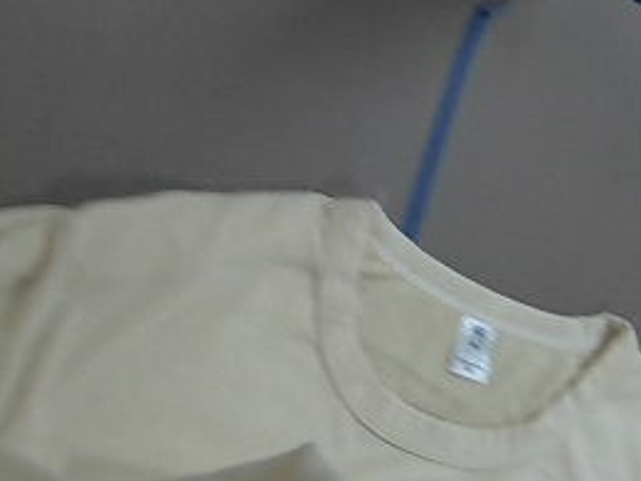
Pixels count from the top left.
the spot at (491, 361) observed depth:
20.2 inches
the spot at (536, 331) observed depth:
20.9 inches
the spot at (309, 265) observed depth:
17.9 inches
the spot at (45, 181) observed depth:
15.4 inches
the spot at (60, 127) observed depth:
15.6 inches
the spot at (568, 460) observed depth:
21.2 inches
